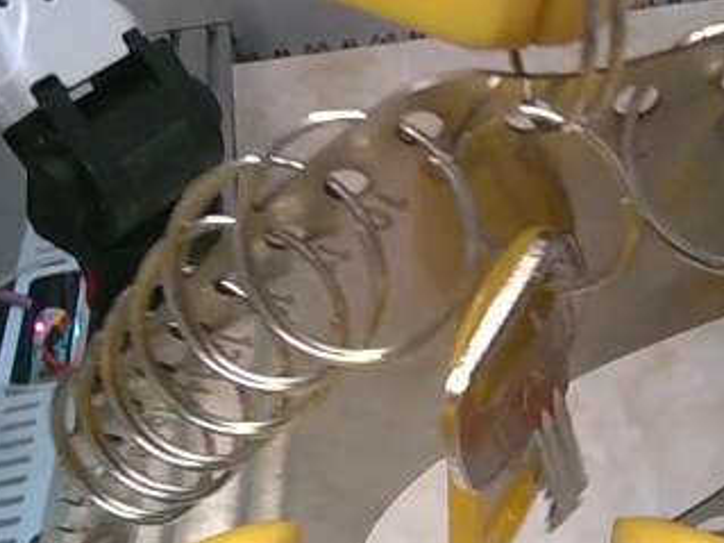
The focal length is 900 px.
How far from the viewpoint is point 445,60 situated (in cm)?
66.5

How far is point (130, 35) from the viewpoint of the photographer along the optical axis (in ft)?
1.34

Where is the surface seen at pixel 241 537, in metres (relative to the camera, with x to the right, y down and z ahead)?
(-0.011, 0.025, 0.088)

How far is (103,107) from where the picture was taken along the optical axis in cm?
39.8

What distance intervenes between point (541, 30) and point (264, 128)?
564 mm

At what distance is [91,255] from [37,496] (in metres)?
0.11

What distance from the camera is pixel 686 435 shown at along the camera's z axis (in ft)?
1.31

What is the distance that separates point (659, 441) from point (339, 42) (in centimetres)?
47.5

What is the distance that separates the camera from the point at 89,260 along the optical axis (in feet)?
1.41

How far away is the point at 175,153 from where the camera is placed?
413mm

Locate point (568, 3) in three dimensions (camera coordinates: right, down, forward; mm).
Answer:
(16, -21, 67)

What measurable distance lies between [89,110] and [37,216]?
0.199 ft

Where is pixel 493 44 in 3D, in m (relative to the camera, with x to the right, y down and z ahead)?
(0.011, -0.019, 0.072)

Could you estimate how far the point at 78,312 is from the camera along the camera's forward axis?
50.9cm

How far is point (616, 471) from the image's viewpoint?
0.39m

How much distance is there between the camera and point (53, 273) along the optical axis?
0.54 metres
